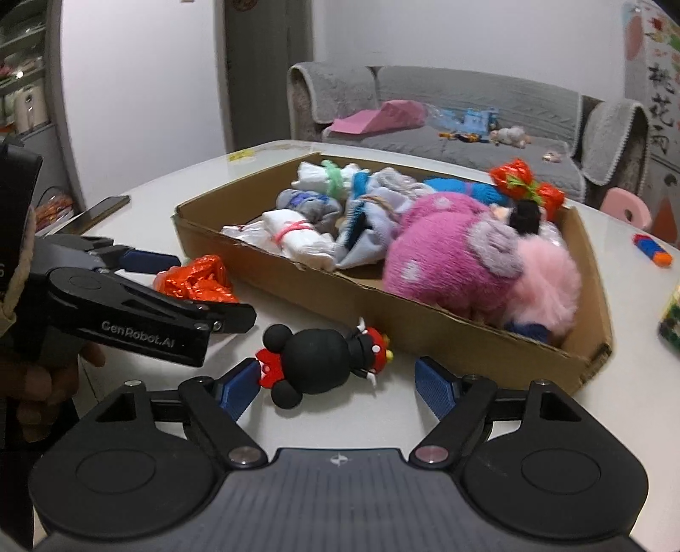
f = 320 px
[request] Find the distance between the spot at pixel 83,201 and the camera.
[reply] About 39.4 inches
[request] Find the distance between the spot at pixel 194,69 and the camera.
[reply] About 45.3 inches
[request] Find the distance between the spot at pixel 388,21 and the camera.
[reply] About 53.0 inches
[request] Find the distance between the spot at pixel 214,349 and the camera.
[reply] About 6.9 inches
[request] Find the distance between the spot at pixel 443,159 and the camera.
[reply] About 41.9 inches
